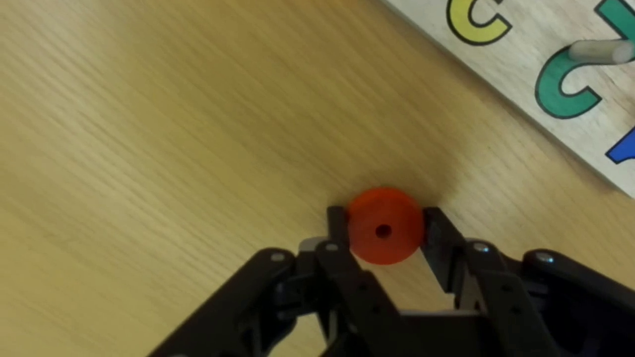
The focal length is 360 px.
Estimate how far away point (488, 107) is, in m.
0.151
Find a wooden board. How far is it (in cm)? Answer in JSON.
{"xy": [510, 36], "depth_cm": 13.0}
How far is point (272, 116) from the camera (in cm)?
15.6
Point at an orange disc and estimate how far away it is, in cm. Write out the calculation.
Location: (384, 211)
Edge pixels: (385, 187), (385, 264)
Apparent size = 264 - 187 = 77 px
Actual size ~ 3.5 cm
Depth = focal length * actual size / apparent size = 360 * 3.5 / 77 = 16.4 cm
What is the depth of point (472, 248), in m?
0.125
